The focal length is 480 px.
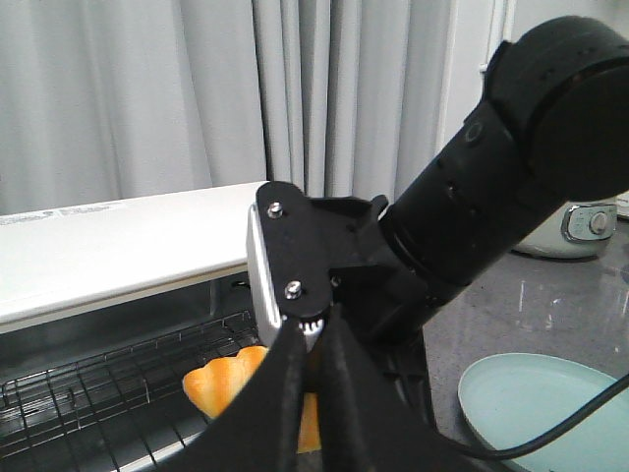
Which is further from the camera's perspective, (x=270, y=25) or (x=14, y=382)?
(x=270, y=25)

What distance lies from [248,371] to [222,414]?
126 millimetres

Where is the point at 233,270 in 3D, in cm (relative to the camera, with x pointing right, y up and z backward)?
(-6.3, -4.2, -37.3)

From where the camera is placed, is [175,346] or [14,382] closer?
[14,382]

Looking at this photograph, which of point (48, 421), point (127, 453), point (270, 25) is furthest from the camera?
point (270, 25)

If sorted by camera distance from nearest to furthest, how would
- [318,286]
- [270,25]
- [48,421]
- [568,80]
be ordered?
1. [568,80]
2. [318,286]
3. [48,421]
4. [270,25]

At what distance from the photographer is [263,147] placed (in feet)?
2.601

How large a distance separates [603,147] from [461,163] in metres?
0.052

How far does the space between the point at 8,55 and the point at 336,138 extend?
1.673 ft

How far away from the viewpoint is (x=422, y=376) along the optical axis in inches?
9.36

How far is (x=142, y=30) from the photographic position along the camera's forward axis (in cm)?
60.4

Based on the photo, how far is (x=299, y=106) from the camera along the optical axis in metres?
0.803

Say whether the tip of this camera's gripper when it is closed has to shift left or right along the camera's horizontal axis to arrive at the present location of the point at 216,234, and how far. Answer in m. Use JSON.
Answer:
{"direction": "left", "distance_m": 0.084}

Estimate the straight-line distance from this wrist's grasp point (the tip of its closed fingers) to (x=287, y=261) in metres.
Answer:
0.079

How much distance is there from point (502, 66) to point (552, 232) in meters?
0.776

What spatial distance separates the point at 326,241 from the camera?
210mm

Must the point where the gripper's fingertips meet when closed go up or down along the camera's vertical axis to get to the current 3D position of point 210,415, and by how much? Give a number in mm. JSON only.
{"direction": "down", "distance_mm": 46}

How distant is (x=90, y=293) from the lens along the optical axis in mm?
311

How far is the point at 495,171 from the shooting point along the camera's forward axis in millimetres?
191

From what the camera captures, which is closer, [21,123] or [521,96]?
[521,96]

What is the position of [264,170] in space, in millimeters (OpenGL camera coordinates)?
(-84, 76, -805)

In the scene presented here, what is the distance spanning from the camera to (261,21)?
72.4 centimetres

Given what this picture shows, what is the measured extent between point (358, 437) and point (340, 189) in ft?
2.785

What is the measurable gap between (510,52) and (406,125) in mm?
800

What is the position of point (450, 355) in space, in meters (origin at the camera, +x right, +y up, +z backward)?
(0.168, -0.172, -0.602)

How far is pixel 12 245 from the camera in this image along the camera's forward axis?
37.6 centimetres

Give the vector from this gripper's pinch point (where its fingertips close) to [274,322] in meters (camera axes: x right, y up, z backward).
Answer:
(-0.014, -0.005, -0.058)
